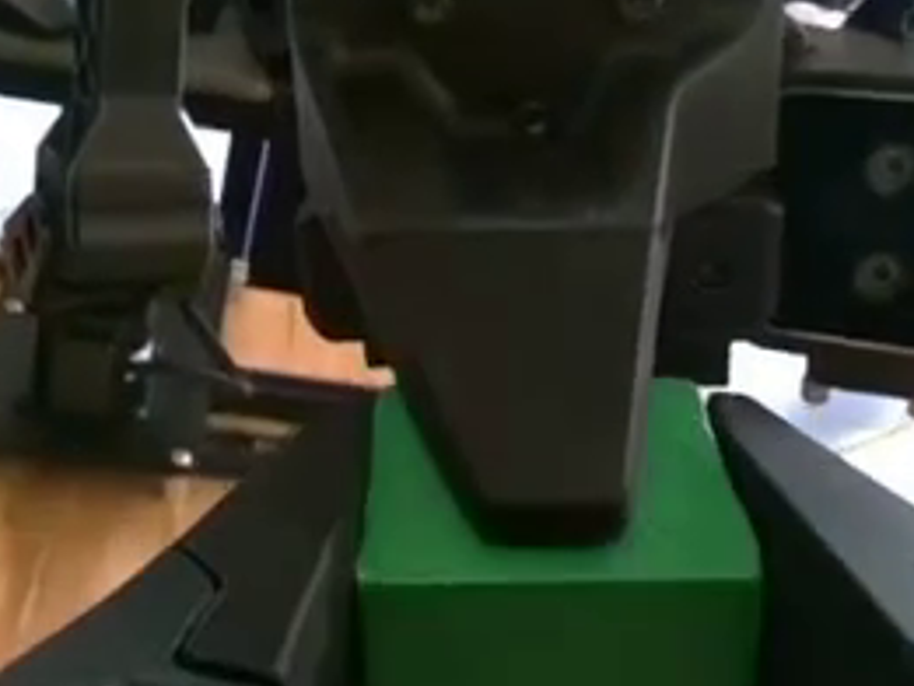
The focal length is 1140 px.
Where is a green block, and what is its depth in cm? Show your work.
Location: (555, 656)
Edge pixels: (362, 624), (758, 624)
Size in the image = 758 − 362 = 396 px
Real size ≈ 2.9 cm
Depth = focal length × real size / size in the image = 1140 × 2.9 / 396 = 8.3 cm
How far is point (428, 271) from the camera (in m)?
0.114
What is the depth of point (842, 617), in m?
0.069
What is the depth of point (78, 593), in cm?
49.9
